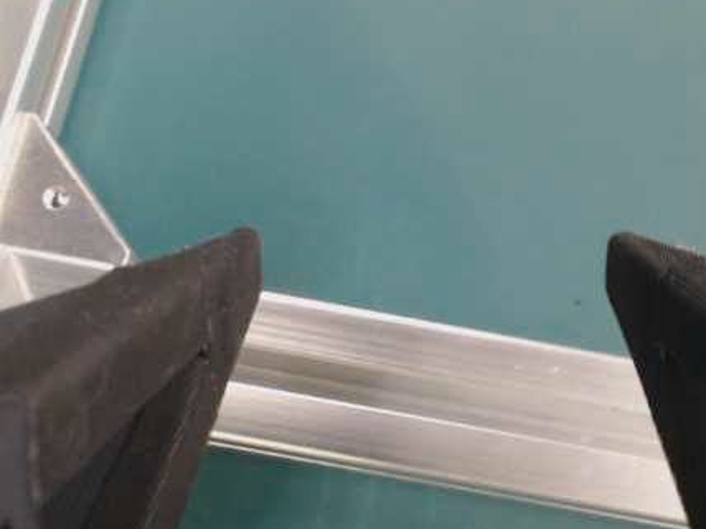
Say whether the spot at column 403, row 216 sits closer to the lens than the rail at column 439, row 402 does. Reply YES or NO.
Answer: NO
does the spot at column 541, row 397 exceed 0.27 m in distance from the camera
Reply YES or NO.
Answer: NO
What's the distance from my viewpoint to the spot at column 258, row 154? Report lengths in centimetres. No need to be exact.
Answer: That's 25 cm.
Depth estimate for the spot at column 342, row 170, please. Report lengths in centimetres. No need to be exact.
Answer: Maybe 25 cm.
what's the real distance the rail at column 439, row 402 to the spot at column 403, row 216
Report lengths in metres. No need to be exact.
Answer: Approximately 0.05 m.
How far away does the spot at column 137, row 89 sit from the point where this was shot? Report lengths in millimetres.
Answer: 252 mm, roughly.
